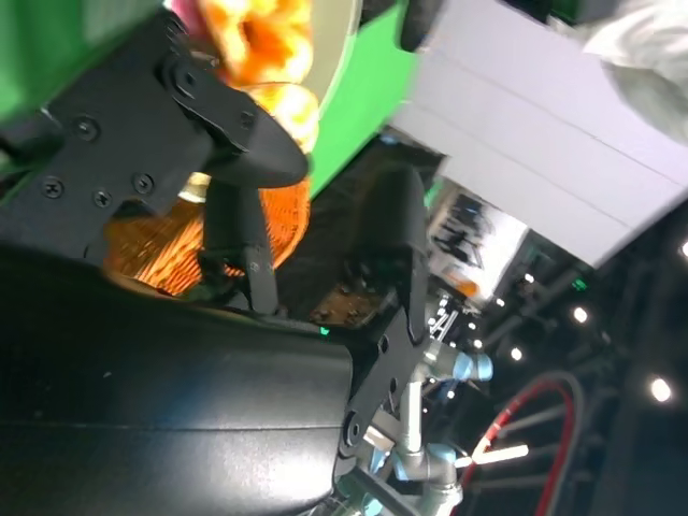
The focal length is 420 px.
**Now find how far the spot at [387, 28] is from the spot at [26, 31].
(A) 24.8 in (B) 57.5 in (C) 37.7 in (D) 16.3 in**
(A) 24.8 in

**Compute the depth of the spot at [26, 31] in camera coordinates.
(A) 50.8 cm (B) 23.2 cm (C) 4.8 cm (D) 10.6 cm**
(B) 23.2 cm

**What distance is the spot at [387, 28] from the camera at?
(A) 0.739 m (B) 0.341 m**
(A) 0.739 m

